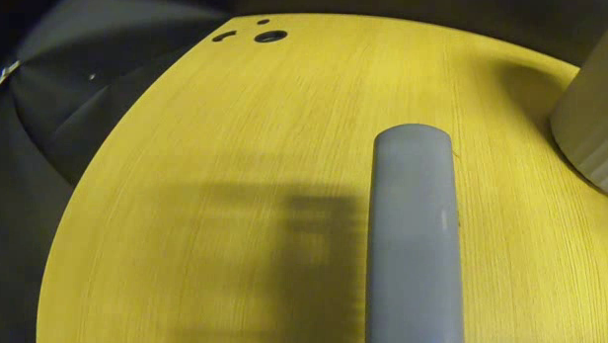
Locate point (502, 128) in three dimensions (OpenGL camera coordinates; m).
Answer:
(0.230, 0.073, -0.327)

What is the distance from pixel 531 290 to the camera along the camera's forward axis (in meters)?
0.194

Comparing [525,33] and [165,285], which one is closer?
[165,285]

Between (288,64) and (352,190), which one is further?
(288,64)

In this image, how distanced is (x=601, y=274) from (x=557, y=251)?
2.50 inches

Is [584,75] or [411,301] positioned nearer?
[411,301]

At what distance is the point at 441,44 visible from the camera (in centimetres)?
47.7

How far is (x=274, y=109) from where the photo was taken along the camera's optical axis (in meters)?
0.368

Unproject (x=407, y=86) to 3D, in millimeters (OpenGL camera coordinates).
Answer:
(122, 129, -384)

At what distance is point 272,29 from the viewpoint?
550 mm

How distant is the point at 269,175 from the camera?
30.0cm

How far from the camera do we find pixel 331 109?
1.175 feet

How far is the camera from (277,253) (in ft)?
0.804

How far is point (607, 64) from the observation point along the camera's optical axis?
19.4 cm

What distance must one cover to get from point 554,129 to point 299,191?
315 mm

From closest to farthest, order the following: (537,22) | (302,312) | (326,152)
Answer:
(302,312) → (326,152) → (537,22)

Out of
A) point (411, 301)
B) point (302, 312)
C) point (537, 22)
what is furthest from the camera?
point (537, 22)

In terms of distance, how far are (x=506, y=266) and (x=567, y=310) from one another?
7.7 centimetres

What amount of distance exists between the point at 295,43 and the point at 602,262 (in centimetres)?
54.5

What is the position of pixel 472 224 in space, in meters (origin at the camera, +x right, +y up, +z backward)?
(0.146, -0.050, -0.243)

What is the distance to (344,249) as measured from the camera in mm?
240

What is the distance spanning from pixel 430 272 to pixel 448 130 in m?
0.271

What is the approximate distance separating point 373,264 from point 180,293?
0.194 m
